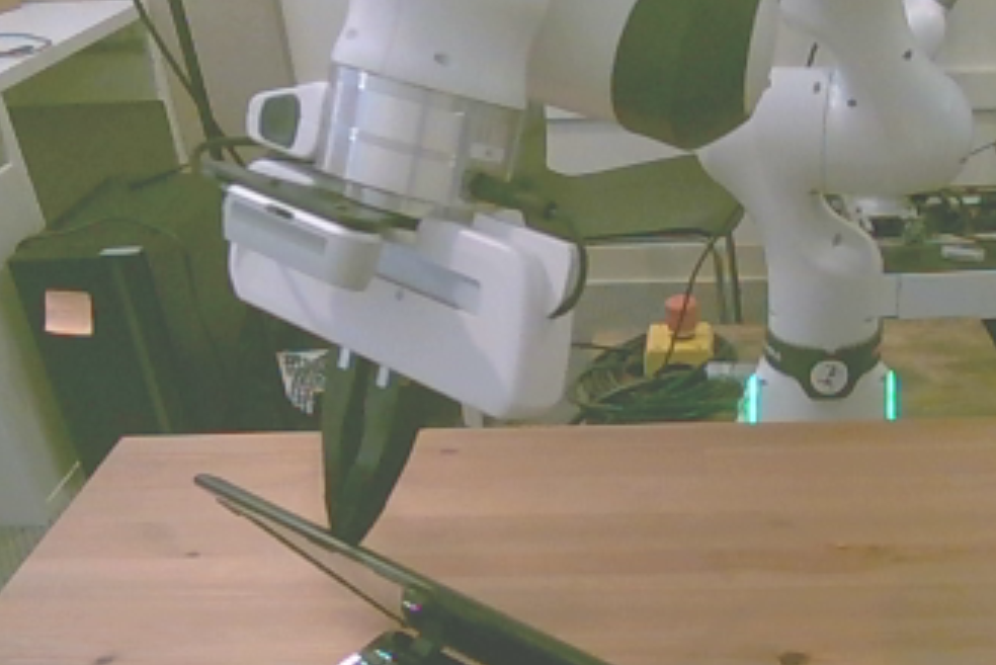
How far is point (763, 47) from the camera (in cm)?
55.4
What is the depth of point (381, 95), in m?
0.496
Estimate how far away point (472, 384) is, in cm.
51.9
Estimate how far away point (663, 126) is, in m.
0.563
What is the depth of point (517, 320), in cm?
50.1
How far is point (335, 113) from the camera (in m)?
0.510
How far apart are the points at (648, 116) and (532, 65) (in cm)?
6.1
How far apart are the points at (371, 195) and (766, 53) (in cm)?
19.6
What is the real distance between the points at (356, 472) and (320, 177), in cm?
13.8
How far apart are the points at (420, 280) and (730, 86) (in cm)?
16.9
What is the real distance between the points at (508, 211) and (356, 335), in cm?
10.0
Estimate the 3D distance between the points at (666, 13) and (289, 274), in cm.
21.6
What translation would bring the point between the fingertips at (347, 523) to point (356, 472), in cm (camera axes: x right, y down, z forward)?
1.1, -2.5, -2.5
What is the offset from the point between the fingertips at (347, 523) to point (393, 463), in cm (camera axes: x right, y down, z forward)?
2.6, -3.0, -1.4
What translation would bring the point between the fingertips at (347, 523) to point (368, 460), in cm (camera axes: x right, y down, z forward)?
1.8, -3.1, -3.0
